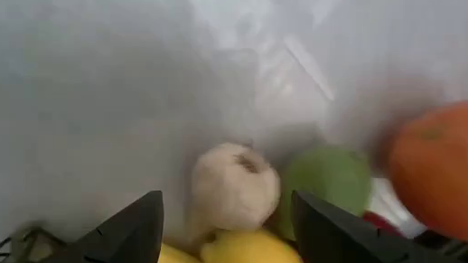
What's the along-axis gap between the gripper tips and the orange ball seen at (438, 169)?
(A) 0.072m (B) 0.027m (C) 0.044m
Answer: C
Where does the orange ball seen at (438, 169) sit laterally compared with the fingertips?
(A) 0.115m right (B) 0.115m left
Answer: A
